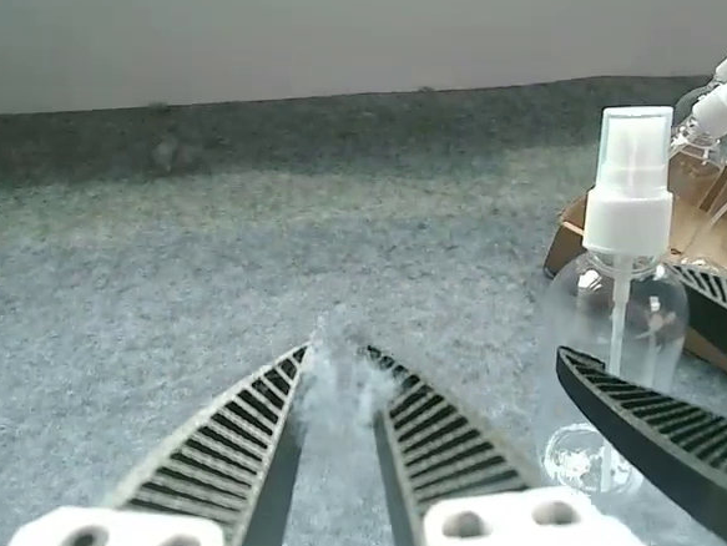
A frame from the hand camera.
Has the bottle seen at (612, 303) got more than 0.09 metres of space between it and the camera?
Yes
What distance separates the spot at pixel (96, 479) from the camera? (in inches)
10.0 inches from the camera.
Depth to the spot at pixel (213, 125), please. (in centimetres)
Roughly 46.3 centimetres.
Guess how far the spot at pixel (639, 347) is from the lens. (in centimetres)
The depth is 17.2 centimetres.
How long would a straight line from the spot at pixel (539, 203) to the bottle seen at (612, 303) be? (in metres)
Straight line: 0.263 metres.
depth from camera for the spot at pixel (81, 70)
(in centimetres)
The depth is 43.9 centimetres.
